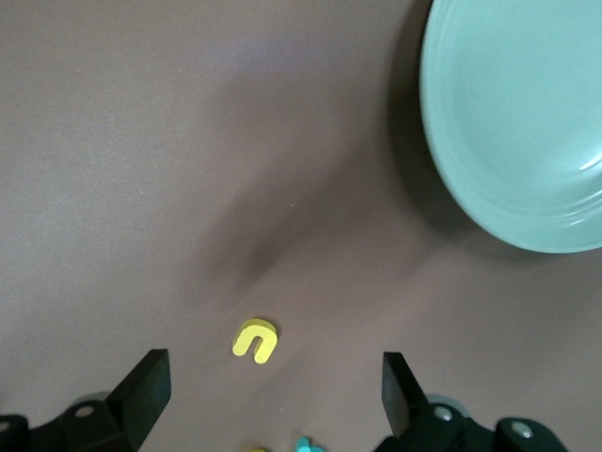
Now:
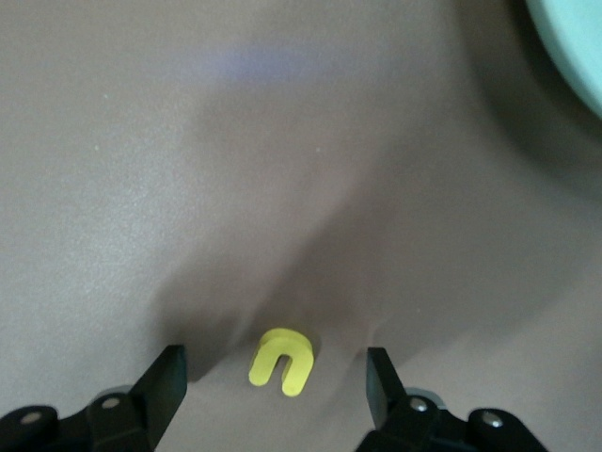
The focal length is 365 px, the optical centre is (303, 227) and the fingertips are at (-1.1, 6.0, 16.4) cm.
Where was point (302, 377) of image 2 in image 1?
[268, 351]
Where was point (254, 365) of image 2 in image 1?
[237, 342]
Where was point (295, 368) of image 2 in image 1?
[264, 345]
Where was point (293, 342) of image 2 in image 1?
[264, 328]
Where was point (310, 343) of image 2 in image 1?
[275, 329]
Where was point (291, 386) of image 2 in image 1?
[260, 357]
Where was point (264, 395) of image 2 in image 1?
[242, 362]
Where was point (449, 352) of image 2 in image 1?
[366, 338]
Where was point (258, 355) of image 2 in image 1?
[240, 336]
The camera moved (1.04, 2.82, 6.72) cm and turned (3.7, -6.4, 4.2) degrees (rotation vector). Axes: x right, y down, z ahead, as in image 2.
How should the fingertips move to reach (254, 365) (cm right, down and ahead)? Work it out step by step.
Match in image 1: (237, 342)
Lens distortion: small
Without the rotation = (237, 342) rotated by (-3.7, 6.4, -4.2) degrees = (287, 370)
Parallax in x = 287 - 254 = 33 px
Pixels from centre = 287 - 303 = -16 px
Depth = (focal length * move right - pixels from centre * move ahead) / parallax = (365 * 1.04 - (-16) * 6.72) / 33 = (379.6 - (-107.52)) / 33 = 487.12 / 33 = 14.8 cm
Right of the camera = (x - centre x) * depth / focal length = (254 - 303) * 14.8 / 365 = -2.0 cm
Down from the camera = (y - centre y) * depth / focal length = (365 - 227) * 14.8 / 365 = 5.6 cm
Offset = (right, down, depth) - fingertips = (-2.0, 5.6, 14.8) - (-1.1, 6.0, 16.4) = (-0.9, -0.4, -1.6) cm
Between the fingers? yes
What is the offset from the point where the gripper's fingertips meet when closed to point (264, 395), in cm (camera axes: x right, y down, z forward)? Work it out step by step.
Match in image 1: (242, 362)
Lens distortion: small
Without the rotation = (242, 362) rotated by (-3.7, 6.4, -4.2) degrees = (293, 391)
Parallax in x = 293 - 264 = 29 px
Pixels from centre = 293 - 303 = -10 px
Depth = (focal length * move right - pixels from centre * move ahead) / parallax = (365 * 1.04 - (-10) * 6.72) / 29 = (379.6 - (-67.2)) / 29 = 446.8 / 29 = 15.4 cm
Right of the camera = (x - centre x) * depth / focal length = (264 - 303) * 15.4 / 365 = -1.6 cm
Down from the camera = (y - centre y) * depth / focal length = (395 - 227) * 15.4 / 365 = 7.1 cm
Offset = (right, down, depth) - fingertips = (-1.6, 7.1, 15.4) - (-1.1, 6.0, 16.4) = (-0.5, 1.1, -1.0) cm
Between the fingers? maybe
